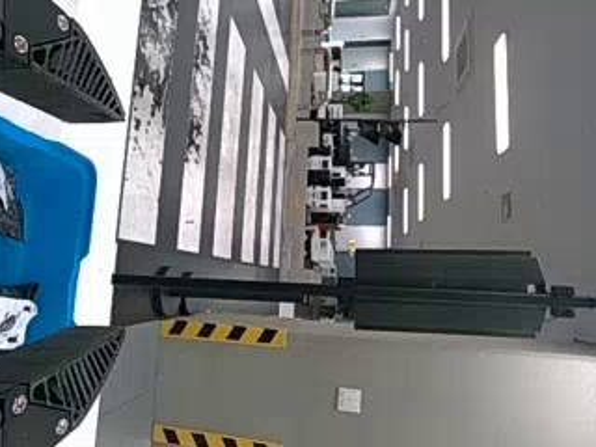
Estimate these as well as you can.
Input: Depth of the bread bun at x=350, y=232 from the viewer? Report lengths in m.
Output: Bread bun not found
Input: is there a packet here
Return a boolean.
Output: True
